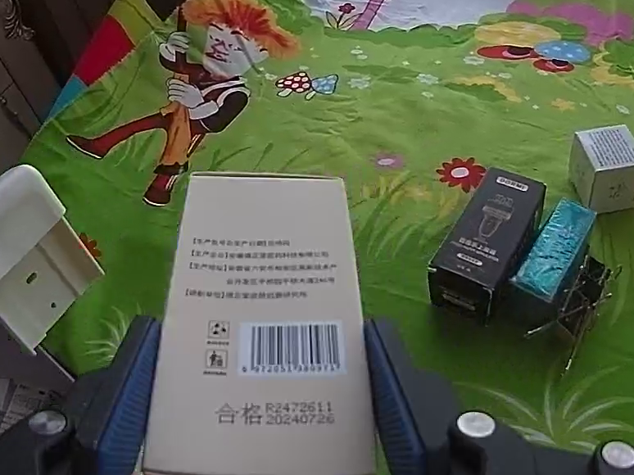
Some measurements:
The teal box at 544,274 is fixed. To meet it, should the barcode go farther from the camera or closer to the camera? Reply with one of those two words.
farther

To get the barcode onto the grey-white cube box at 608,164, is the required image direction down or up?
up

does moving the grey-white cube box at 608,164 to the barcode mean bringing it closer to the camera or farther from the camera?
closer

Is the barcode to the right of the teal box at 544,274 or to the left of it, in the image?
left

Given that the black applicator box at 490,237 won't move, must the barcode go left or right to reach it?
right

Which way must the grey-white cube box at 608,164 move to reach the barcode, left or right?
left

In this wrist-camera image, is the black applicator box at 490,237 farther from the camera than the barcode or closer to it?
farther

